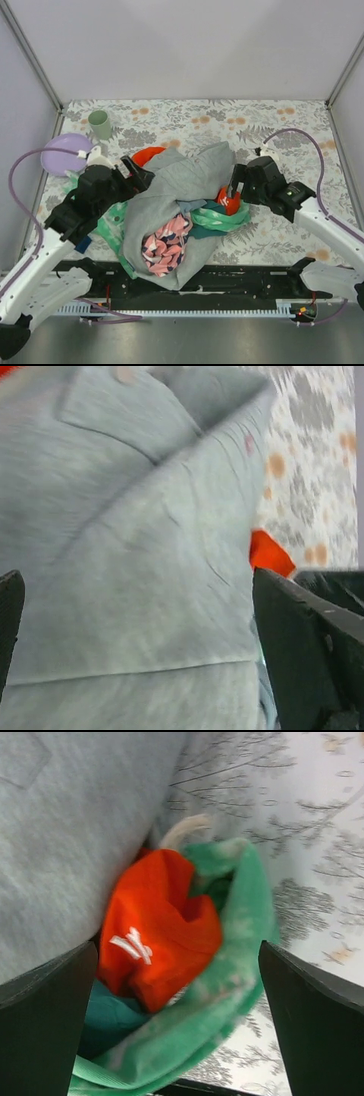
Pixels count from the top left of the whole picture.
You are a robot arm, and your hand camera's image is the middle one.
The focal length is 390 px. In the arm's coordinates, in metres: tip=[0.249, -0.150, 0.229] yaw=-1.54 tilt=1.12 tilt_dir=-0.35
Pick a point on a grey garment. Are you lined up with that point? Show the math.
Grey garment: pixel (119, 518)
Spot straight below the gripper: (82, 581)
Gap right in the image: about 0.020 m
Gap up in the image: about 0.031 m
Image right, in the arm's axes = (cos(yaw), sin(yaw)) = (cos(-1.54), sin(-1.54)) = (0.031, -1.000)
Image up, in the arm's axes = (-sin(yaw), cos(yaw)) = (1.000, 0.031)
Move = gap right * image right + gap up * image up = 0.020 * (0.031, -1.000) + 0.031 * (1.000, 0.031) = (0.032, -0.019) m
New position = tip + move = (0.249, -0.150) + (0.032, -0.019) = (0.281, -0.169) m
Length of the move = sqrt(0.032^2 + (-0.019)^2) = 0.037 m
Lined up (within 0.02 m)? 0.037 >= 0.02, so no
